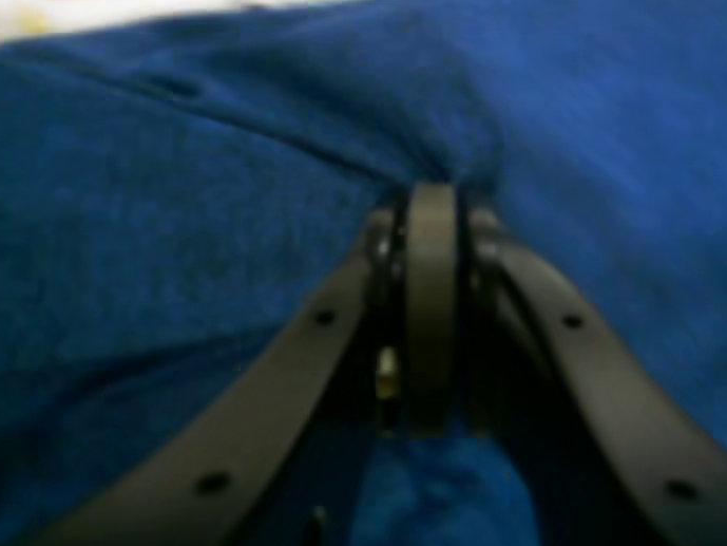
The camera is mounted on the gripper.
[INFO] the spot at (295, 88) camera distance: 13.0 cm
[INFO] depth at the spot at (613, 180): 11.8 cm
[INFO] lens-to-spot at (413, 273) distance: 9.2 cm
[INFO] the spot at (500, 238) depth: 10.1 cm
[INFO] sensor-to-spot at (670, 41) distance: 11.6 cm
[INFO] estimated depth of the spot at (8, 130): 14.7 cm
[INFO] the spot at (407, 332) observed depth: 9.4 cm
